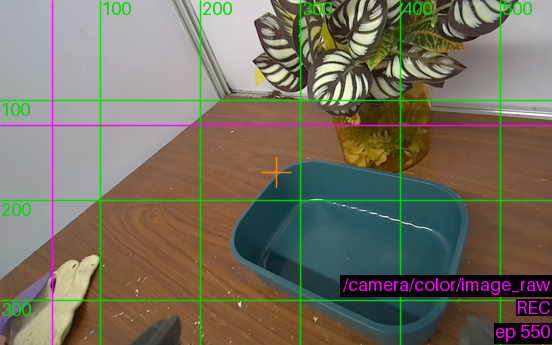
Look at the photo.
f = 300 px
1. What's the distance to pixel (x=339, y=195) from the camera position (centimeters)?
roughly 42.0 centimeters
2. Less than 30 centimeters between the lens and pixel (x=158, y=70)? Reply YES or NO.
NO
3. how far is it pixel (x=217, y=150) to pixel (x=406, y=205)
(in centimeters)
roughly 46.0 centimeters
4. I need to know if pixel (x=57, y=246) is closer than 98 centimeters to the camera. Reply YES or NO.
YES
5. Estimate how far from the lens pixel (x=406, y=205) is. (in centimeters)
roughly 35.8 centimeters
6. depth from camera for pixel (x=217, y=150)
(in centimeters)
roughly 70.5 centimeters
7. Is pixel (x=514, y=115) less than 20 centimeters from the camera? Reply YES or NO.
NO
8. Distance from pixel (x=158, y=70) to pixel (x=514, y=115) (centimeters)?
roughly 75.8 centimeters
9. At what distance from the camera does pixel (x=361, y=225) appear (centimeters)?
roughly 39.7 centimeters
